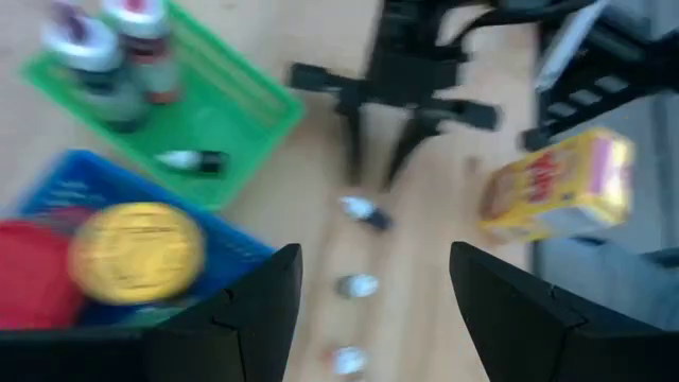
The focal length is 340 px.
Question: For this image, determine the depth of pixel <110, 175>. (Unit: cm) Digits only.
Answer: 21.9

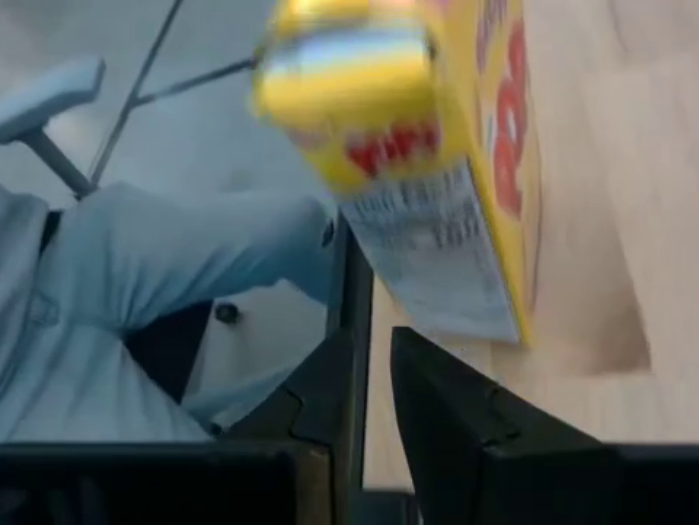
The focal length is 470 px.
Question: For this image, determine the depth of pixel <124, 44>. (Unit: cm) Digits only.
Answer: 256.4

